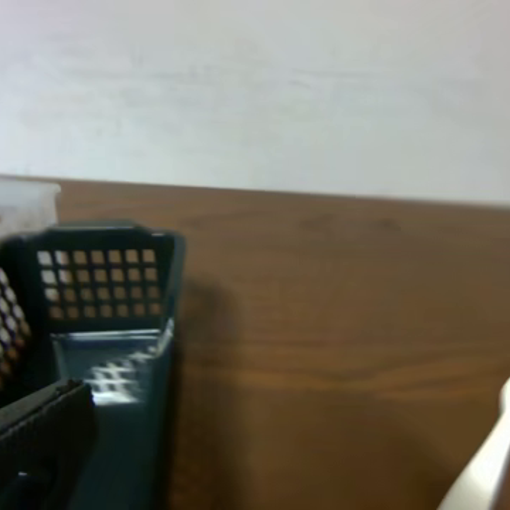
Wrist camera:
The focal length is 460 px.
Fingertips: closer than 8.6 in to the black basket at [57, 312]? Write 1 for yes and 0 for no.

0

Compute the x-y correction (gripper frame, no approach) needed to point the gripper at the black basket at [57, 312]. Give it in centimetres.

Shift 19.3 cm to the left and 11.6 cm down.

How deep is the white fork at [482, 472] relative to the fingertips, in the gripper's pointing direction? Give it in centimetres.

12.4 cm in the pointing direction.

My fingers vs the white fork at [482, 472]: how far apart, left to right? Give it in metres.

It's 0.105 m to the right.

